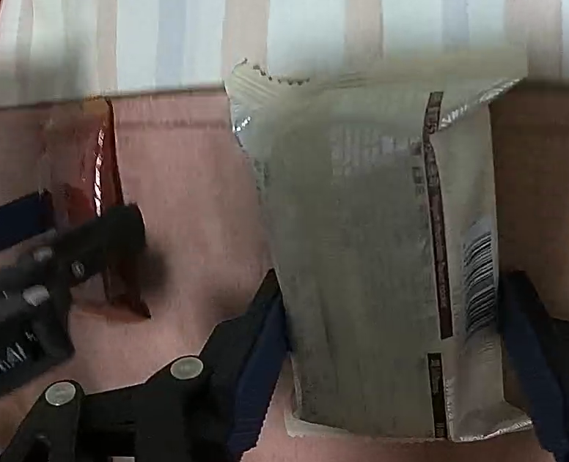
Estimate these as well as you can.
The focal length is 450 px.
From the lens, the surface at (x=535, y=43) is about 3.4 inches away.
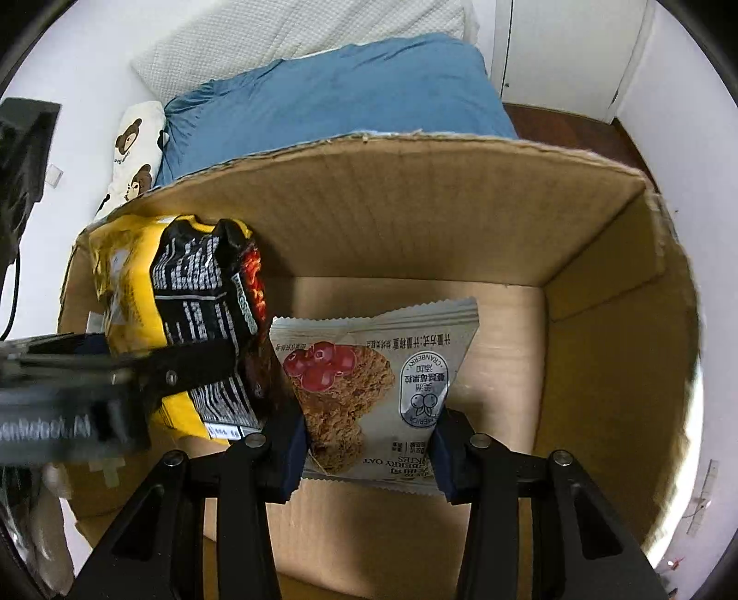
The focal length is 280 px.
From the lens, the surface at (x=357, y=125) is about 20.2 inches away.
